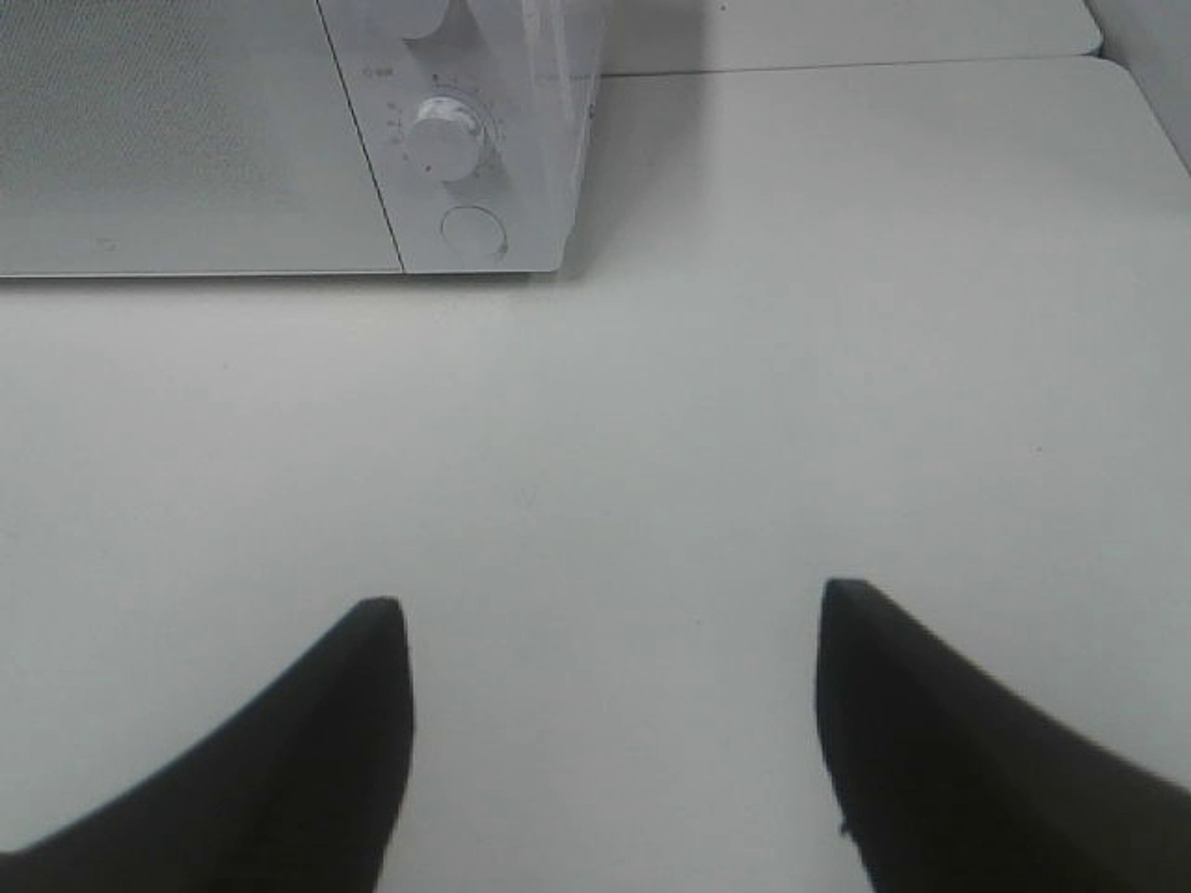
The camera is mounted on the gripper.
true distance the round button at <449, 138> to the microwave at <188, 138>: 13.9 cm
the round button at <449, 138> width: 3.4 cm
